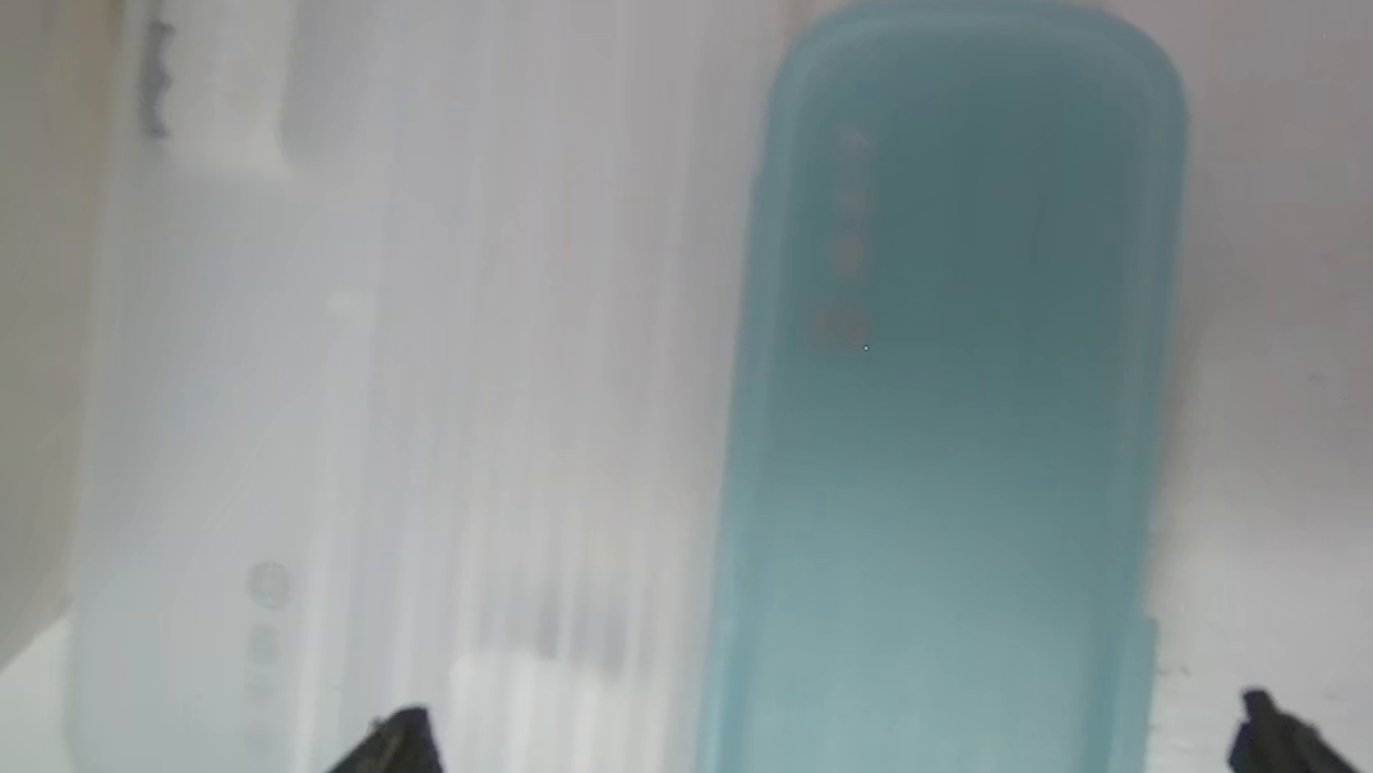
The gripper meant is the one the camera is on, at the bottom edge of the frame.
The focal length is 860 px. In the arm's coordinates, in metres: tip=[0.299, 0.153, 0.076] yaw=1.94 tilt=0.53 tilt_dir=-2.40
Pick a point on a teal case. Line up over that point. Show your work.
Teal case: pixel (948, 410)
Spot straight below the gripper: (900, 567)
Error right in the picture ≈ 0.009 m
Error up in the picture ≈ 0.028 m
Picture right, in the arm's axes = (cos(yaw), sin(yaw)) = (cos(1.94), sin(1.94)) = (-0.361, 0.933)
Picture up, in the arm's axes = (-sin(yaw), cos(yaw)) = (-0.933, -0.361)
Move = error right × picture right + error up × picture up = 0.009 × (-0.361, 0.933) + 0.028 × (-0.933, -0.361) = (-0.029, -0.002) m
Target = tip + move = (0.299, 0.153) + (-0.029, -0.002) = (0.270, 0.151) m
Distance to move = √((-0.029)² + (-0.002)²) = 0.029 m
Lined up to begin with (within 0.02 m)? 0.029 ≥ 0.02, so no
